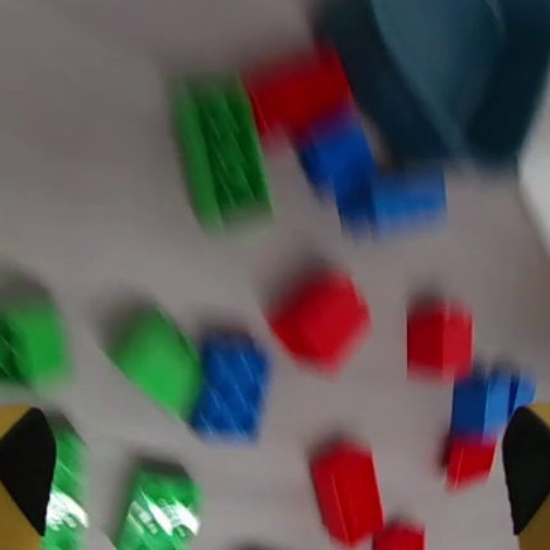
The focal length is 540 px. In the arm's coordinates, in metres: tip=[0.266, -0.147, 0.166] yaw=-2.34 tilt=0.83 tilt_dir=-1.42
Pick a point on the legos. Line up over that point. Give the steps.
Legos: at (320, 316)
Spot straight below the gripper: (68, 348)
Offset right in the picture ≈ 0.118 m
Offset up in the picture ≈ 0.015 m
Picture right, in the arm's axes = (cos(yaw), sin(yaw)) = (cos(-2.34), sin(-2.34)) = (-0.696, -0.718)
Picture up, in the arm's axes = (-sin(yaw), cos(yaw)) = (0.718, -0.696)
Move = offset right × picture right + offset up × picture up = 0.118 × (-0.696, -0.718) + 0.015 × (0.718, -0.696) = (-0.071, -0.095) m
New position = tip + move = (0.266, -0.147) + (-0.071, -0.095) = (0.195, -0.242) m
Distance to move = √((-0.071)² + (-0.095)²) = 0.119 m
Lined up to begin with (within 0.02 m)? 0.119 ≥ 0.02, so no
